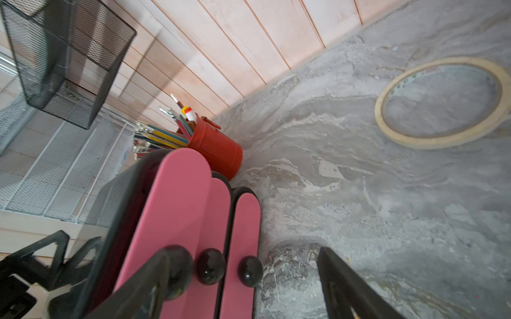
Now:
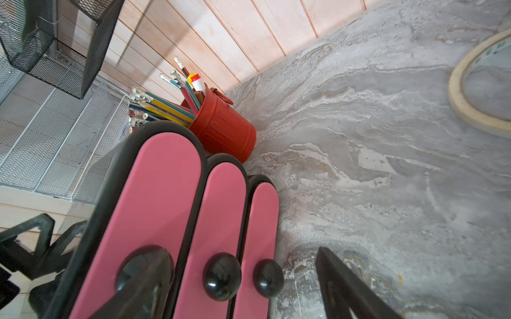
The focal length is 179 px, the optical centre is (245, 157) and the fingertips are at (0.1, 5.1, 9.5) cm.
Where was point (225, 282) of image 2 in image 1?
[212, 269]
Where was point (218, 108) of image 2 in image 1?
[207, 133]
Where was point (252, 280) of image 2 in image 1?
[237, 274]
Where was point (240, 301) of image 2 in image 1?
[228, 293]
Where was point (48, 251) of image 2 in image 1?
[62, 267]
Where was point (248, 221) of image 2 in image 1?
[233, 226]
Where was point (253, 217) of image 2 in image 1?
[237, 222]
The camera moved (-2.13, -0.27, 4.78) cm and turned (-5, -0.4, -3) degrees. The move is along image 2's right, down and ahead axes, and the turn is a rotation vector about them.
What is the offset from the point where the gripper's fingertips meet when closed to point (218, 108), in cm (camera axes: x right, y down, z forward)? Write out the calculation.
In image 1: (207, 133)
Lens distortion: small
Without the rotation = (207, 133) rotated by (5, 0.4, 3) degrees = (209, 115)
Shift in x = 209 - 218 = -9 px, too small to triangulate
Depth ≈ 26.7 cm
Right of the camera ≈ -4.1 cm
Down from the camera ≈ -6.9 cm
Offset = (right, down, depth) - fingertips = (-4.1, -6.9, 26.7) - (0.1, 5.1, 9.5) = (-4.2, -12.0, 17.2) cm
Between the fingers? no
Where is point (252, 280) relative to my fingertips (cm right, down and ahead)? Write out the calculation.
In image 1: (237, 274)
Lens distortion: small
Without the rotation = (237, 274) rotated by (5, 0.4, 3) degrees = (233, 252)
Shift in y = 252 - 280 = -28 px
Pixels from centre = 252 - 157 = 95 px
Depth = (focal length * move down - pixels from centre * move ahead) / shift = (179 * (-0.27) - 95 * 4.78) / (-28) = (-48.33 - 454.1) / (-28) = -502.43 / (-28) = 17.9 cm
Right of the camera ≈ 0.7 cm
Down from the camera ≈ 11.5 cm
Offset = (right, down, depth) - fingertips = (0.7, 11.5, 17.9) - (0.1, 5.1, 9.5) = (0.6, 6.4, 8.4) cm
Between the fingers? no
